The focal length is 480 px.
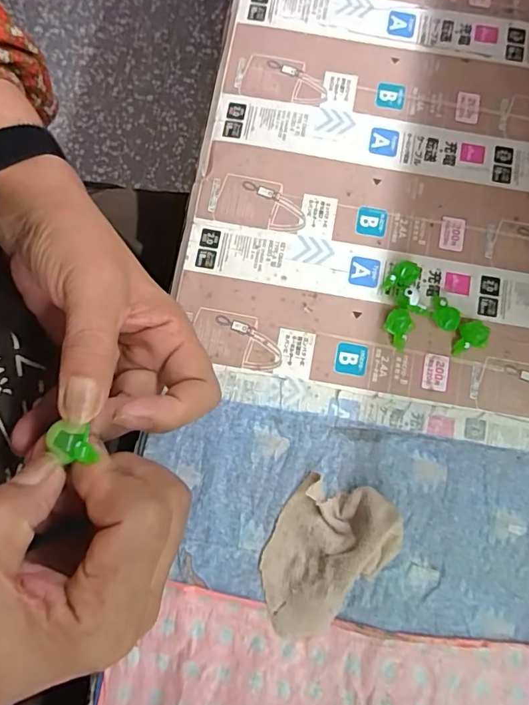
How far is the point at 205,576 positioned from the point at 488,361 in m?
0.22

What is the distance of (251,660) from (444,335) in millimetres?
232

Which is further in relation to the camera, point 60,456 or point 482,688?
point 482,688

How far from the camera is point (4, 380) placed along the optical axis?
26.2cm

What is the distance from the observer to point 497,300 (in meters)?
0.32

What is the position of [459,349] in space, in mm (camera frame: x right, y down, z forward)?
(128, -3, 310)

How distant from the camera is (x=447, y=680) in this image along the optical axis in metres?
0.28

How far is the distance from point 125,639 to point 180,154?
113.2cm

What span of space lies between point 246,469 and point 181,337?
103 millimetres

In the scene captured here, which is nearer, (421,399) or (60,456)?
(60,456)

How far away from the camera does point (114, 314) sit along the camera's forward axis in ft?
0.72

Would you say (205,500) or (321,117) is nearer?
(205,500)

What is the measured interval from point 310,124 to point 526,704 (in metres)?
0.39

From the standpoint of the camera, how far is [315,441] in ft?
1.00

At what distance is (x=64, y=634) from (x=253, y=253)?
0.23 meters

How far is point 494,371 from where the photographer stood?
311 millimetres

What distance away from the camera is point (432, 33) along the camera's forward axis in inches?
13.65

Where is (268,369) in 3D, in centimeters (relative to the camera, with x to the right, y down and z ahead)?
(0.3, 1.0, 31.3)

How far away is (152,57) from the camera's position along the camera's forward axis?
3.823ft

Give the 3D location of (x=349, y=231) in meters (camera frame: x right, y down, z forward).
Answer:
(0.059, -0.084, 0.325)

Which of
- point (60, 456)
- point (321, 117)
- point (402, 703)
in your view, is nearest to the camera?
point (60, 456)

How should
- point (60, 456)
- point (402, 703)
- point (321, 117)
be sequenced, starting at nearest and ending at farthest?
point (60, 456), point (402, 703), point (321, 117)

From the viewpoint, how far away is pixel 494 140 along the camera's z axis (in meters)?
0.33
